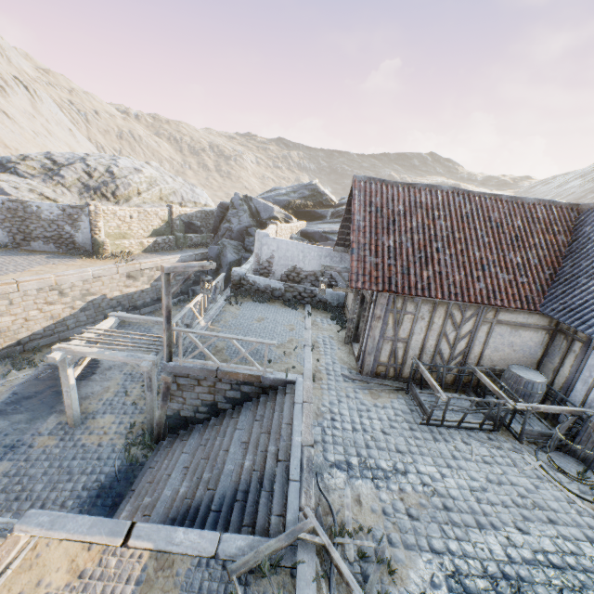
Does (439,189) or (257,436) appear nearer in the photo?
(257,436)

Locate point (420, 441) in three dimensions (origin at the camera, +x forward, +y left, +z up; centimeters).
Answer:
(714, -298, -347)

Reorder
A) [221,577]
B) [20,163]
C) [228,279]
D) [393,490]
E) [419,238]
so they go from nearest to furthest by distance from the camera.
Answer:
[221,577] < [393,490] < [419,238] < [228,279] < [20,163]

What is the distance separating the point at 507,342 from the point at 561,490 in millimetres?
3821

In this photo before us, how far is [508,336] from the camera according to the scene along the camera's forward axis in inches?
346

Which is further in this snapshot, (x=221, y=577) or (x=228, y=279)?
(x=228, y=279)

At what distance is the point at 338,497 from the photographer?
5.54 meters

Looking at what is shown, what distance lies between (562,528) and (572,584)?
1068mm

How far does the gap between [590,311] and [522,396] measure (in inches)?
109

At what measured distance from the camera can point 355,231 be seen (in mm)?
9180

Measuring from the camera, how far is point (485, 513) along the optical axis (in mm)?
5598

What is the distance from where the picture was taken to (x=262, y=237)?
14945mm

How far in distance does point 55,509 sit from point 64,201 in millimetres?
21450

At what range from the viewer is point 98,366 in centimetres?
1366

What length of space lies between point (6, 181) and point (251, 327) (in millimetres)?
21485

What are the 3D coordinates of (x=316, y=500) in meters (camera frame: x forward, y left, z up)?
(5.44, -0.35, -3.73)

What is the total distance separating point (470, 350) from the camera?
8938mm

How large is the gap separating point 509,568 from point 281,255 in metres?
12.8

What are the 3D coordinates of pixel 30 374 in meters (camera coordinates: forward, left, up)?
(12.57, 11.29, -3.28)

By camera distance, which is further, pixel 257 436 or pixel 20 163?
pixel 20 163

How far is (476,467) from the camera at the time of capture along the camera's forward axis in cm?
661

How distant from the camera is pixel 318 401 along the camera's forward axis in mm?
8086

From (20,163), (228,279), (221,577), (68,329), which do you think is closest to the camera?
(221,577)
